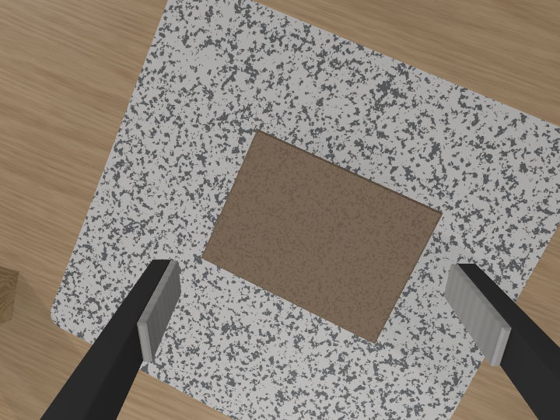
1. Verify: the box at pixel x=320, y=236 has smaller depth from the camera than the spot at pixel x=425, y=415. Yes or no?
Yes.
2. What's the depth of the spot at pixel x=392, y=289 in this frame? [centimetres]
Approximately 13.0 centimetres.
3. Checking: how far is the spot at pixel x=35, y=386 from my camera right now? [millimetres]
Approximately 267 millimetres.
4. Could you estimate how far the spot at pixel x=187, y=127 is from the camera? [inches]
Approximately 9.3 inches.
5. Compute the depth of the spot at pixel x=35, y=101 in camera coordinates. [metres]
Approximately 0.250 metres.
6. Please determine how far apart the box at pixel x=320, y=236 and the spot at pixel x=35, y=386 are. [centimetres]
Approximately 26.3 centimetres.
